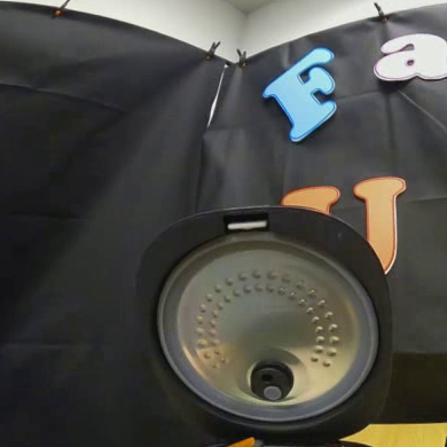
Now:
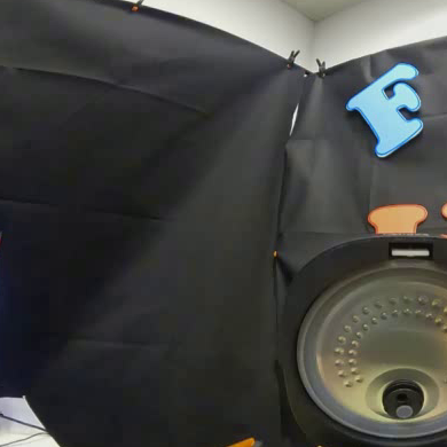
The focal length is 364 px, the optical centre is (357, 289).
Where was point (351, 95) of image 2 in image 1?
[268, 83]
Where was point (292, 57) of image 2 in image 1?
[213, 49]
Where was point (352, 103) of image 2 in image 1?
[268, 90]
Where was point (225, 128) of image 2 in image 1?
[140, 123]
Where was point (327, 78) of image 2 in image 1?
[247, 67]
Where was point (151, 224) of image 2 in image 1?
[69, 223]
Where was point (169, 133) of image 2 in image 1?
[85, 131]
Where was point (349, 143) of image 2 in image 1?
[265, 130]
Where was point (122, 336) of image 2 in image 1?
[48, 337]
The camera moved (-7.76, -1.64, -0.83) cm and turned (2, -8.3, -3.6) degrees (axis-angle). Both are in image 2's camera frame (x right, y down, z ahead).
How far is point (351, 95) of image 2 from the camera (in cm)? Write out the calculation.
Match in image 1: (268, 83)
Lens distortion: too large to triangulate
Depth by eye ≈ 101.5 cm
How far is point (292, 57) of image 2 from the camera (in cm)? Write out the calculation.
Match in image 1: (213, 49)
Lens distortion: too large to triangulate
Depth by eye ≈ 103.5 cm
